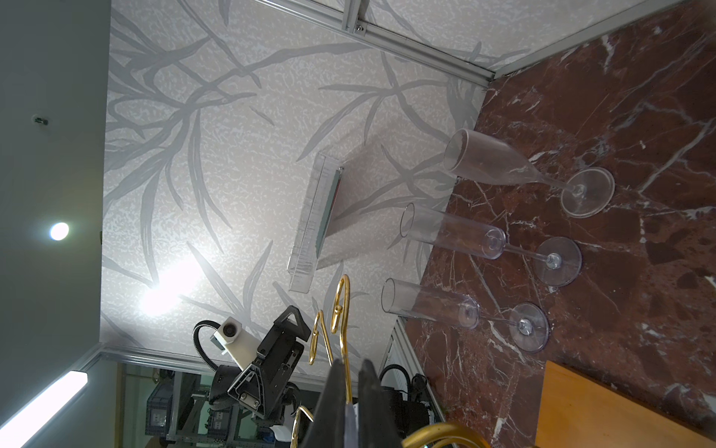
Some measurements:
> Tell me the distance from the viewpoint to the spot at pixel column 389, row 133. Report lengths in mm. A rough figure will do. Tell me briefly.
The depth is 727 millimetres.
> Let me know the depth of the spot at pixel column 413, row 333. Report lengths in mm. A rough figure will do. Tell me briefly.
I'd say 756 millimetres.
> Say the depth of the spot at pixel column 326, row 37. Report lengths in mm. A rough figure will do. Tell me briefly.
It's roughly 649 millimetres from the lens.
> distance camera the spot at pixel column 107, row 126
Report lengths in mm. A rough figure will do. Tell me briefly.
Somewhere near 653 millimetres.
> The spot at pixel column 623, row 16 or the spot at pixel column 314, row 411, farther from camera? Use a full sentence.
The spot at pixel column 314, row 411 is the farther one.
